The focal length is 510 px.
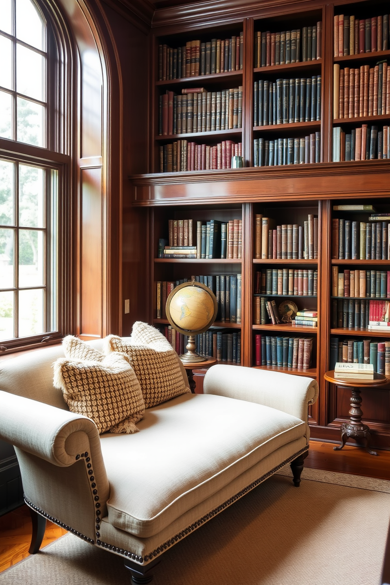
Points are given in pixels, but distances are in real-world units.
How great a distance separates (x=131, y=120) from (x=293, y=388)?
233cm

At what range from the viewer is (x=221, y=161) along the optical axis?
3924 mm

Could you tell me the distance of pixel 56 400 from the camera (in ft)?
7.49

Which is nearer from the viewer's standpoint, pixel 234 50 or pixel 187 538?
pixel 187 538

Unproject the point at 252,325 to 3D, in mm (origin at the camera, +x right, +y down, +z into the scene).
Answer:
(430, 243, 3779)

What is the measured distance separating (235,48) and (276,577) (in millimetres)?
3489

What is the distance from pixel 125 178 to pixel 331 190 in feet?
4.85

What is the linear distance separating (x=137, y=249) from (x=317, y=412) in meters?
1.80

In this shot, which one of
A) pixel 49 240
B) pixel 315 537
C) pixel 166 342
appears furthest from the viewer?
pixel 49 240

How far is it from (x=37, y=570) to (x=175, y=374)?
45.0 inches

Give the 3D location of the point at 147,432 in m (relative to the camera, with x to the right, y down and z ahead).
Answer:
(-0.21, 0.63, 2.30)

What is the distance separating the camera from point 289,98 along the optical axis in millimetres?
3707

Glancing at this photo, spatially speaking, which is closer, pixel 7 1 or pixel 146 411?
pixel 146 411

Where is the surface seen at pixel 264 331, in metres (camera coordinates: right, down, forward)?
(0.55, 0.31, 4.00)

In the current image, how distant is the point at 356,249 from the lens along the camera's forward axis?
11.6 feet

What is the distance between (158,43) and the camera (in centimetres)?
409

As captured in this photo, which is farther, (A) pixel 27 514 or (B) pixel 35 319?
(B) pixel 35 319

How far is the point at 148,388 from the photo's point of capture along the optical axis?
8.63ft

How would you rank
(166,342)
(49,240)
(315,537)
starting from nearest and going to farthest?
(315,537)
(166,342)
(49,240)

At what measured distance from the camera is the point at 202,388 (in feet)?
12.9

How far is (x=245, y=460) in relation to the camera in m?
2.24

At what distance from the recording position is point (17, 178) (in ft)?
10.6

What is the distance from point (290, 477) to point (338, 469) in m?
0.34
